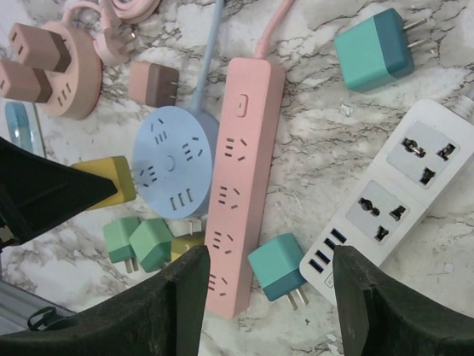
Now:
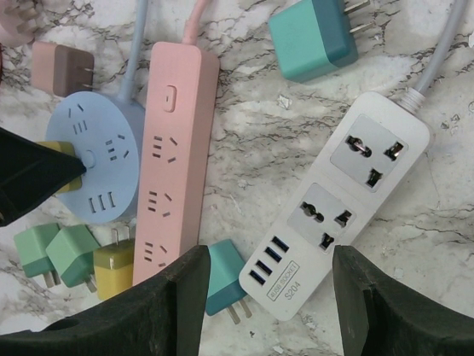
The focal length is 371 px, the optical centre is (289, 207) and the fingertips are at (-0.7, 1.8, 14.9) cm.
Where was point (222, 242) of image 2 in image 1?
[283, 235]
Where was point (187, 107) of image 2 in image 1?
[256, 113]
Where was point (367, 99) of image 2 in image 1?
[422, 105]
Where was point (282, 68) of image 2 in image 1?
[345, 80]
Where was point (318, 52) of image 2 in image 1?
[378, 65]
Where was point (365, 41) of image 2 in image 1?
[421, 55]
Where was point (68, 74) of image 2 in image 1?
[158, 87]
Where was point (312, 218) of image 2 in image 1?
[369, 213]
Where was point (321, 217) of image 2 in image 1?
[377, 211]
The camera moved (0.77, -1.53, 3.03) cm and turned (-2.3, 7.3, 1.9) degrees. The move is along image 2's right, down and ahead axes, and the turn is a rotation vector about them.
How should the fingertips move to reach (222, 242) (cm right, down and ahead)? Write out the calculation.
Match in image 1: (283, 235)
Lens distortion: small
With the camera's turn undone = (283, 235) rotated by (2.3, -7.3, -1.9) degrees = (236, 221)
Disparity in y = 221 - 242 = -21 px
Pixels from centre = 221 - 207 = 14 px
Depth = (focal length · move down - pixels from centre · move ahead) / disparity = (371 · (-1.53) - 14 · 3.03) / (-21) = (-567.63 - 42.42) / (-21) = -610.05 / (-21) = 29.0 cm
Right of the camera = (x - centre x) · depth / focal length = (222 - 289) · 29.0 / 371 = -5.2 cm
Down from the camera = (y - centre y) · depth / focal length = (242 - 207) · 29.0 / 371 = 2.7 cm
Offset = (right, down, depth) - fingertips = (-5.2, 2.7, 29.0) - (-0.7, 1.8, 14.9) = (-4.5, 0.9, 14.1) cm
Between the fingers? no
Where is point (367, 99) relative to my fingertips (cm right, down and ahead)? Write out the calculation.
Match in image 1: (422, 105)
Lens distortion: small
With the camera's turn undone = (422, 105) rotated by (2.3, -7.3, -1.9) degrees = (368, 89)
Disparity in y = 89 - 99 = -10 px
Pixels from centre = 89 - 207 = -118 px
Depth = (focal length · move down - pixels from centre · move ahead) / disparity = (371 · (-1.53) - (-118) · 3.03) / (-10) = (-567.63 - (-357.54)) / (-10) = -210.09 / (-10) = 21.0 cm
Right of the camera = (x - centre x) · depth / focal length = (367 - 289) · 21.0 / 371 = 4.4 cm
Down from the camera = (y - centre y) · depth / focal length = (99 - 207) · 21.0 / 371 = -6.1 cm
Offset = (right, down, depth) - fingertips = (4.4, -6.1, 21.0) - (-0.7, 1.8, 14.9) = (5.1, -7.9, 6.1) cm
Between the fingers? no
